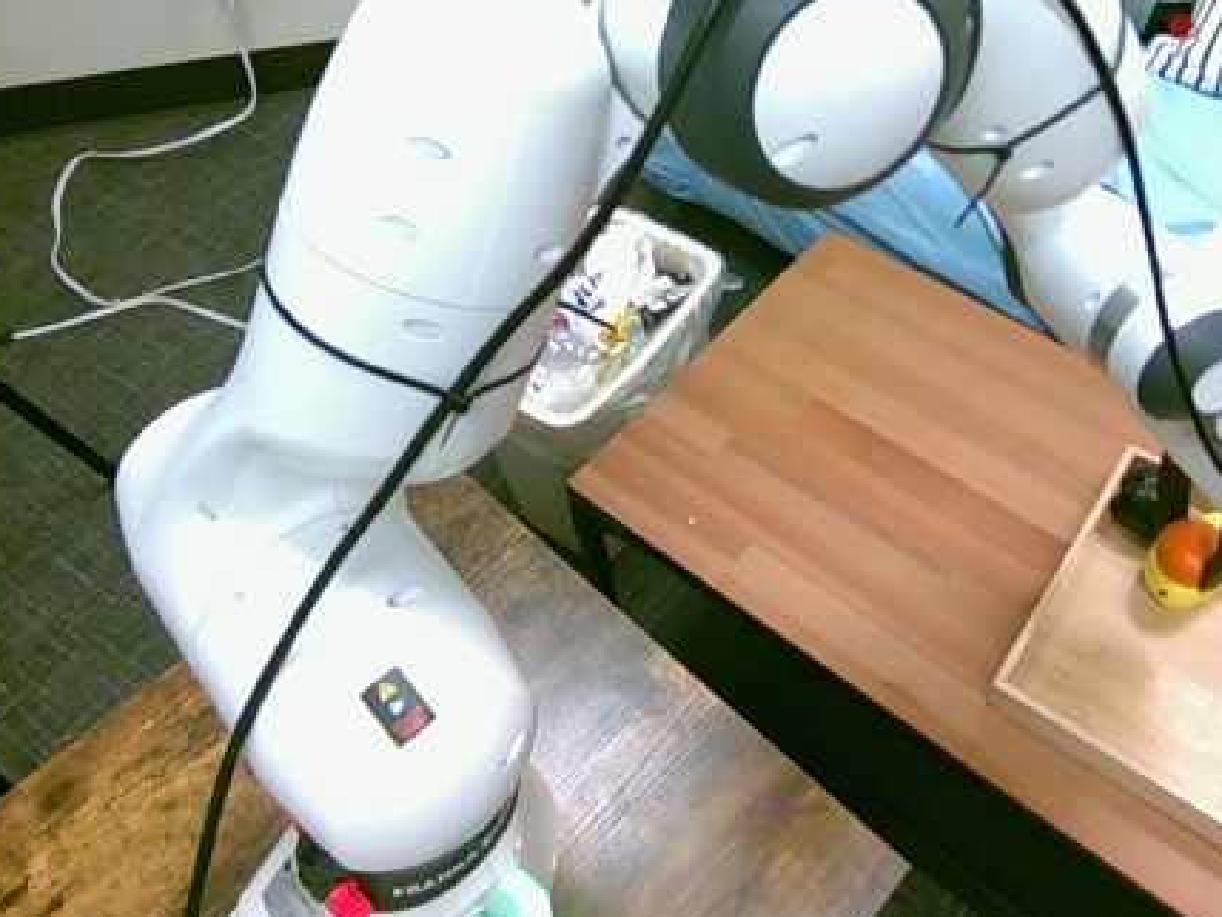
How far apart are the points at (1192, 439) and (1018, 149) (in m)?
0.424
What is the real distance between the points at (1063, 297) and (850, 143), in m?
0.385
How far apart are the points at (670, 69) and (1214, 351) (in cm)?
41.4
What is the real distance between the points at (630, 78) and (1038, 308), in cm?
41.2
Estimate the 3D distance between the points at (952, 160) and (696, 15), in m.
0.196
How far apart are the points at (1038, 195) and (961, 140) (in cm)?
4.9
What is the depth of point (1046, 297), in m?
0.724
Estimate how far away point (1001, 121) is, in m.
0.481
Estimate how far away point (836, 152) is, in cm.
36.9
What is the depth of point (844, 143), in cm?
36.8
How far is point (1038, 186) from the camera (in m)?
0.513
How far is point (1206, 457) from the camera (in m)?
0.811
